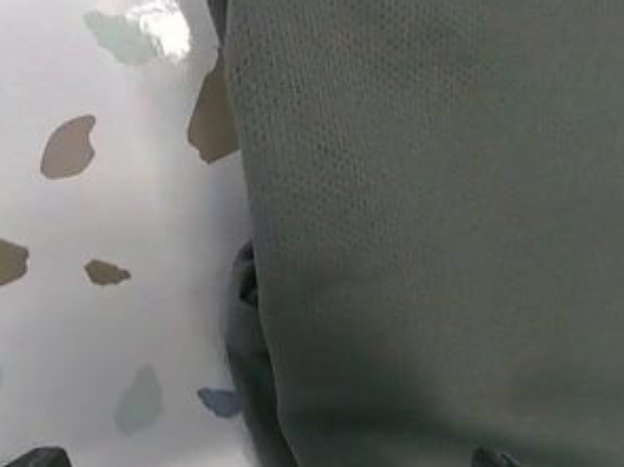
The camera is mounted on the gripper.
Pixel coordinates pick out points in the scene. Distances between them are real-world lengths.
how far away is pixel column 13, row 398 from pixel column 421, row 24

around 11.1 centimetres

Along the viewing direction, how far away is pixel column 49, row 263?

around 16.4 centimetres

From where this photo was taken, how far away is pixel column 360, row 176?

around 16.7 centimetres

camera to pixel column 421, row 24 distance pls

around 16.6 centimetres

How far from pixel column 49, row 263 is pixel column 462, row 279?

around 8.5 centimetres

